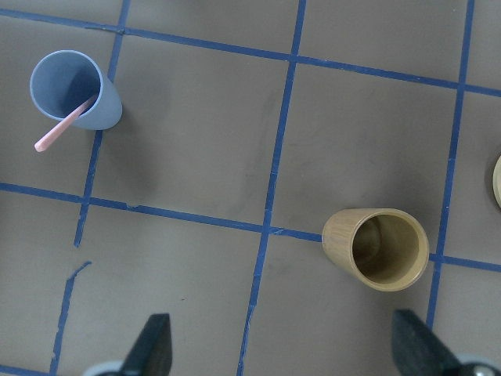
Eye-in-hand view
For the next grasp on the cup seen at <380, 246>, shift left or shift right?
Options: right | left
right
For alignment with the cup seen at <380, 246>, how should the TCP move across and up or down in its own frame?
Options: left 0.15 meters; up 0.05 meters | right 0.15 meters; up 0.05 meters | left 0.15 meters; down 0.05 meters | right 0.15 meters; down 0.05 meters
right 0.15 meters; down 0.05 meters
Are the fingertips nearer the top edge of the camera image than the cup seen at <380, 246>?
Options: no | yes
no
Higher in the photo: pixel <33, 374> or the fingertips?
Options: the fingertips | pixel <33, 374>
the fingertips
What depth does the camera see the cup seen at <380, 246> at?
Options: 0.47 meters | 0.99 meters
0.47 meters
